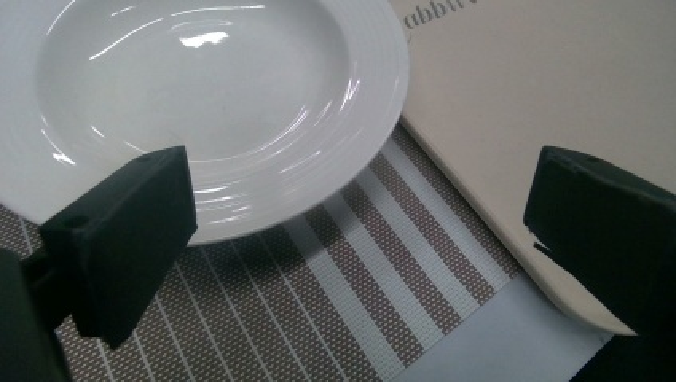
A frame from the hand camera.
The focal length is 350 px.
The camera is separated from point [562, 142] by 8 inches.
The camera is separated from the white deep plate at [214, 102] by 8 inches.
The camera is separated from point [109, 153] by 7 inches.
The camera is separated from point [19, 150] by 6 inches.
